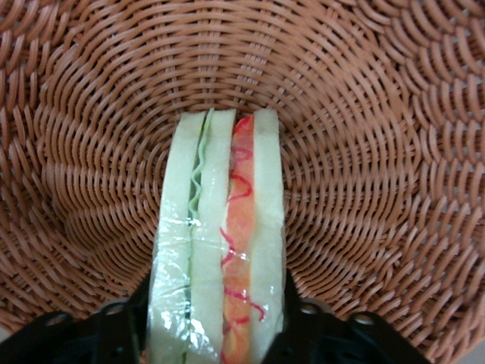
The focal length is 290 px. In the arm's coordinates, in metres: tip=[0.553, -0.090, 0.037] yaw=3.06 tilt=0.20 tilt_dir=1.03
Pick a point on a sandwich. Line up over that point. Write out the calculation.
Sandwich: at (218, 251)
Going straight down, the gripper lands at: (228, 255)
Error right in the image: about 0.005 m, after correcting for the viewing angle (in raw pixels, the point is left of the landing spot)
Error up in the image: about 0.044 m
Image right, in the arm's axes = (cos(yaw), sin(yaw)) = (cos(3.06), sin(3.06)) = (-0.997, 0.082)
Image up, in the arm's axes = (-sin(yaw), cos(yaw)) = (-0.082, -0.997)
Move = error right * image right + error up * image up = 0.005 * (-0.997, 0.082) + 0.044 * (-0.082, -0.997) = (-0.009, -0.043) m
Goal = tip + move = (0.553, -0.090) + (-0.009, -0.043) = (0.544, -0.133) m
Length of the move = sqrt((-0.009)^2 + (-0.043)^2) = 0.044 m
Lined up before the move (within 0.02 m)? 0.044 >= 0.02, so no
